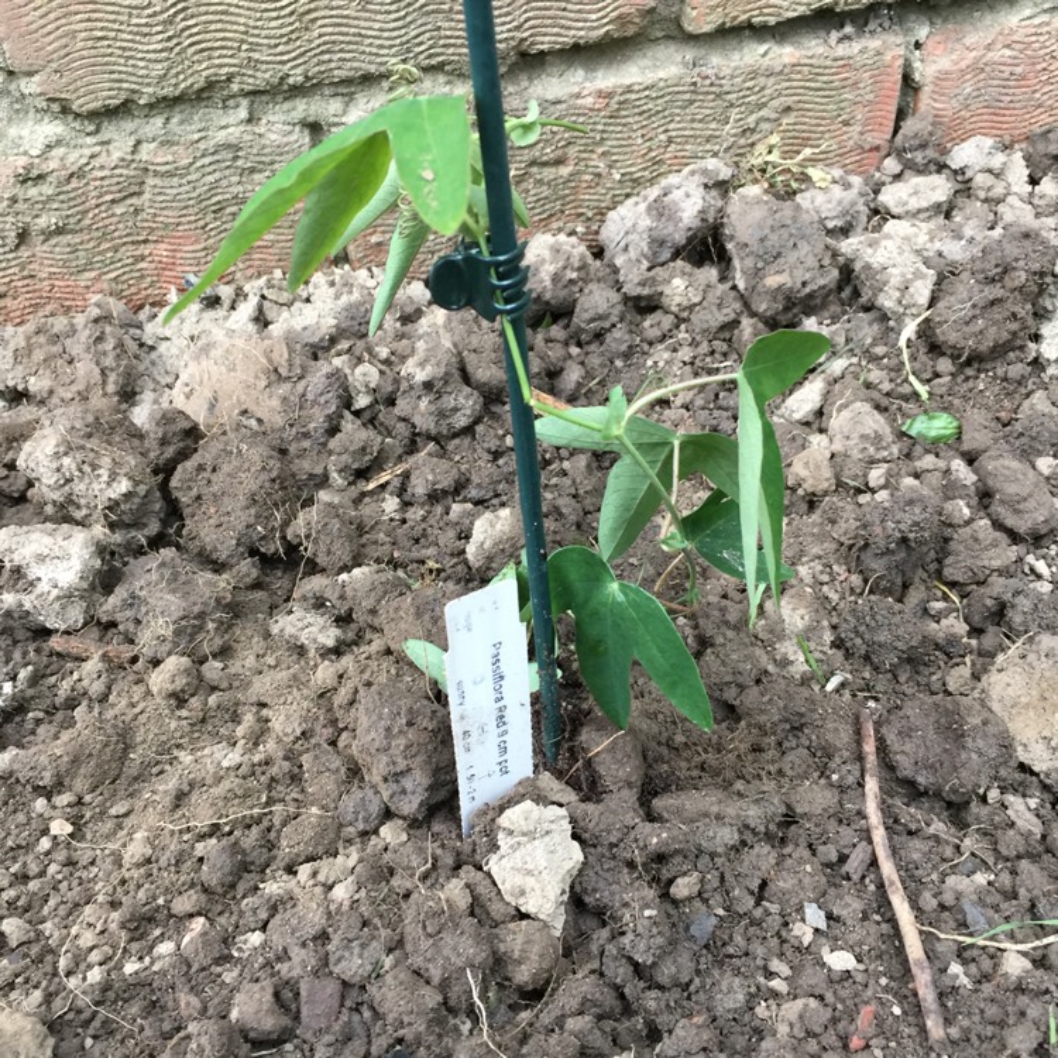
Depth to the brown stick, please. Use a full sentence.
The range from the camera to the brown stick is 21.5 inches.

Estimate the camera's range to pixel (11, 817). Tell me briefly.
Pixel (11, 817) sits 23.0 inches from the camera.

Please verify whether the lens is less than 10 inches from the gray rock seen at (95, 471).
no

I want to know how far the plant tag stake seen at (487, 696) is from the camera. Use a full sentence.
From the viewpoint of this photo, the plant tag stake seen at (487, 696) is 21.1 inches away.

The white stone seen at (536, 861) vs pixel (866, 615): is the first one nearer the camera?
yes

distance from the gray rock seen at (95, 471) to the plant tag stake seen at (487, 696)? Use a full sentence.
A string stretched from the gray rock seen at (95, 471) to the plant tag stake seen at (487, 696) would measure 9.2 inches.

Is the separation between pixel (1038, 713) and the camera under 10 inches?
no

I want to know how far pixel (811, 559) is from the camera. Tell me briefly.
Measured from the camera, pixel (811, 559) is 25.3 inches away.

